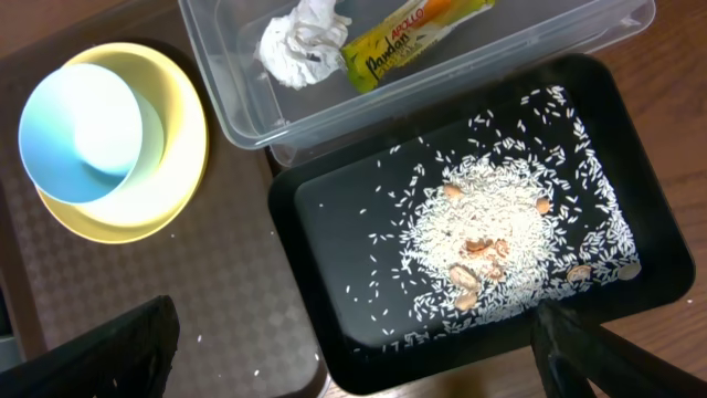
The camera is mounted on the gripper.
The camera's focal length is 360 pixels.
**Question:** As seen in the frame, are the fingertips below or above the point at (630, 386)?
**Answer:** The fingertips appear above the point at (630, 386) in the frame.

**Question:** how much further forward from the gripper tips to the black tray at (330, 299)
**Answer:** Roughly 17.9 cm ahead of the tips.

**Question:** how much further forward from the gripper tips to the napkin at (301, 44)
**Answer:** Roughly 23.6 cm ahead of the tips.

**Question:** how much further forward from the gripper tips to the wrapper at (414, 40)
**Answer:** Roughly 24.1 cm ahead of the tips.

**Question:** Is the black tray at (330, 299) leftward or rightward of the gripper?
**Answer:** Left!

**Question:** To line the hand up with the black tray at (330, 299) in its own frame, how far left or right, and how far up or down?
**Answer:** It's 1.8 cm to the left and 14.2 cm down in the gripper's frame.

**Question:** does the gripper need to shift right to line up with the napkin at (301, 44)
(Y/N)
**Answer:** N

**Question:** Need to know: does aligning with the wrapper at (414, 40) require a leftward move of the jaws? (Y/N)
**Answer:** N

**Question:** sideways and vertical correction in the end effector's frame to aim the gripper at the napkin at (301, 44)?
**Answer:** Aligning the claw with the napkin at (301, 44) in the gripper's frame takes 4.1 cm to the left and 6.3 cm up.

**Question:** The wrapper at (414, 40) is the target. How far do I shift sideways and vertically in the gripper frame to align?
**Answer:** The in-plane displacement from the gripper axis to the wrapper at (414, 40) amounts to 5.0 cm to the right and 6.7 cm up.

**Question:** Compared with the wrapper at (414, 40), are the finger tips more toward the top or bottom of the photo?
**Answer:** The finger tips are nearer the bottom of the photo than the wrapper at (414, 40).

